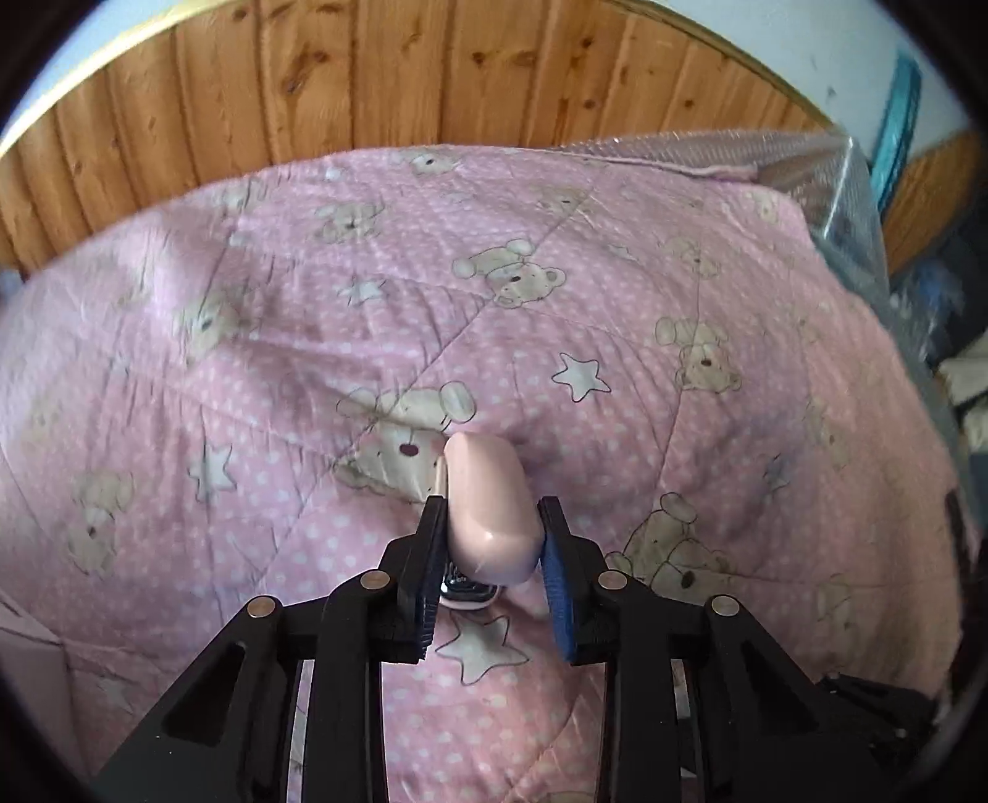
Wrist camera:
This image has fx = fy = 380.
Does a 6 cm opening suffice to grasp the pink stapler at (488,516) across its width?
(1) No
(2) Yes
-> 2
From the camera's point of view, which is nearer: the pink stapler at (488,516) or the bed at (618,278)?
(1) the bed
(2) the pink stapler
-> 2
